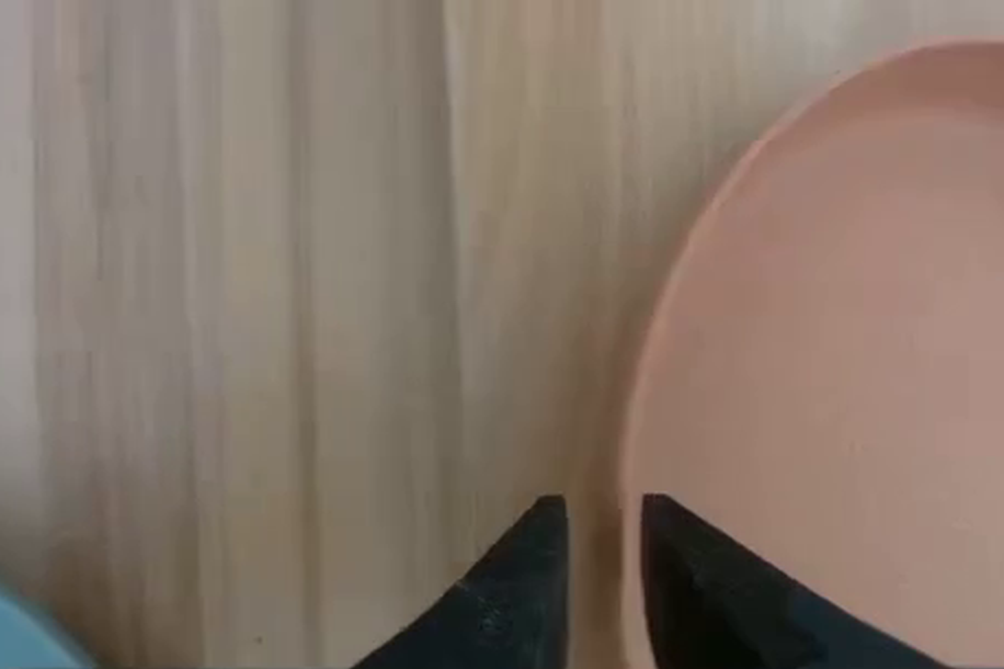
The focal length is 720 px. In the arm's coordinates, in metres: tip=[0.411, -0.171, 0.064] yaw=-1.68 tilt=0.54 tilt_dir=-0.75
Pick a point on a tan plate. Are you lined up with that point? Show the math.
Tan plate: pixel (939, 398)
Going straight down, the gripper lands at: (551, 506)
Error right in the image ≈ 0.091 m
Error up in the image ≈ 0.022 m
Image right, in the arm's axes = (cos(yaw), sin(yaw)) = (cos(-1.68), sin(-1.68)) = (-0.109, -0.994)
Image up, in the arm's axes = (-sin(yaw), cos(yaw)) = (0.994, -0.109)
Move = error right × image right + error up × image up = 0.091 × (-0.109, -0.994) + 0.022 × (0.994, -0.109) = (0.012, -0.093) m
New position = tip + move = (0.411, -0.171) + (0.012, -0.093) = (0.423, -0.264) m
Length of the move = √(0.012² + (-0.093)²) = 0.094 m
Lined up (within 0.02 m)? 0.094 ≥ 0.02, so no
